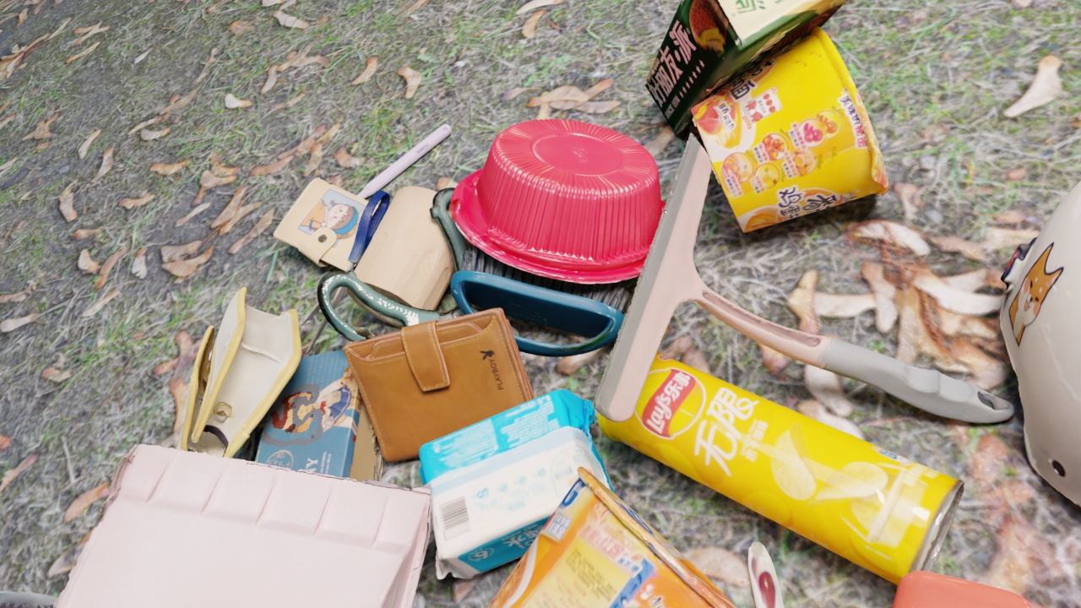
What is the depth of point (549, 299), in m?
0.585
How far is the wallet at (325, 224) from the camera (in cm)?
79.3
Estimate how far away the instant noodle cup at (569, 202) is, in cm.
63.4
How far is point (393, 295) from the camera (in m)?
0.637
